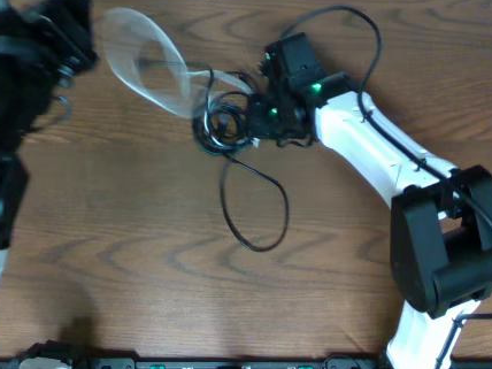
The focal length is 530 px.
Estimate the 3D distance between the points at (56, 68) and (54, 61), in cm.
0.7
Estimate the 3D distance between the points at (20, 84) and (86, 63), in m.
0.064
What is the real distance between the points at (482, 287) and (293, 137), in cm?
38.7
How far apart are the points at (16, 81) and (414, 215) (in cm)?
36.3
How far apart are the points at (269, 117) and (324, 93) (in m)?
0.163
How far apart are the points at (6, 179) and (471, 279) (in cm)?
42.3
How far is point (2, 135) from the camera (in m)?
0.419
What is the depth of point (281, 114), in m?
0.760
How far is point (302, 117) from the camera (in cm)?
65.6
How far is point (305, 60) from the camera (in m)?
0.701
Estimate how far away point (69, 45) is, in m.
0.454
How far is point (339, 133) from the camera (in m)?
0.605
